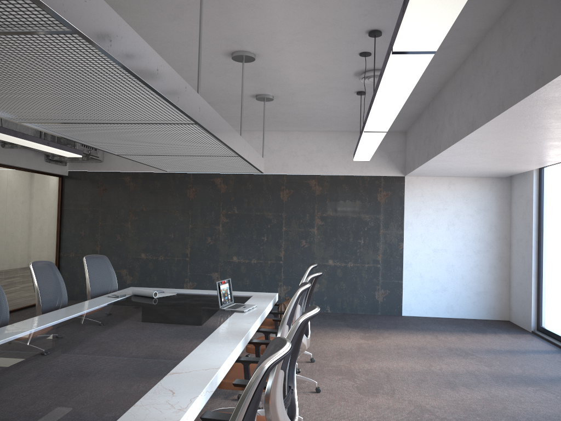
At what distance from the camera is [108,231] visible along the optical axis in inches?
372

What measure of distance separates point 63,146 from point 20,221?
2.89 meters

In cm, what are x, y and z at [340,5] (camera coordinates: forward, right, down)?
(384, 47, -162)

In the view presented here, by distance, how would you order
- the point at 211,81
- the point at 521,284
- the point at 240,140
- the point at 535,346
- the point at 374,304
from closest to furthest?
the point at 240,140
the point at 211,81
the point at 535,346
the point at 521,284
the point at 374,304

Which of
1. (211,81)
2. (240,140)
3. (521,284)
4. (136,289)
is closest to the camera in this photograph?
(240,140)

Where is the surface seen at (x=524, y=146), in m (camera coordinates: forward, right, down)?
(5.39, 2.70, -0.71)

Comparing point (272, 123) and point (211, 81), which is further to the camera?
point (272, 123)

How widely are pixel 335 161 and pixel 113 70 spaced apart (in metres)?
6.99

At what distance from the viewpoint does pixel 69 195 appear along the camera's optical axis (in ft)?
31.3

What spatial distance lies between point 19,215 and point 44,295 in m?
4.17

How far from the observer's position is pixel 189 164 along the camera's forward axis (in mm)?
5978

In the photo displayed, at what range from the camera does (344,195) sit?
29.5 feet

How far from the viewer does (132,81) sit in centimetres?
246

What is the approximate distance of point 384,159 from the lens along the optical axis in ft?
29.3

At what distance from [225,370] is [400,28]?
85.6 inches

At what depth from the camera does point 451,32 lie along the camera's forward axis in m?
4.30

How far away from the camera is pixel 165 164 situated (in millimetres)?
6109

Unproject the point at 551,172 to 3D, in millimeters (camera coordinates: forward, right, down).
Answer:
(7318, 4081, -565)

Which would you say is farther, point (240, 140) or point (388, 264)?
point (388, 264)

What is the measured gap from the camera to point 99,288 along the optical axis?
5.88 metres

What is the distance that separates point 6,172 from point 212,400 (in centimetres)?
575

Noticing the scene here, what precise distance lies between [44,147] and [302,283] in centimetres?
386

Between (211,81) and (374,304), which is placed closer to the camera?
(211,81)
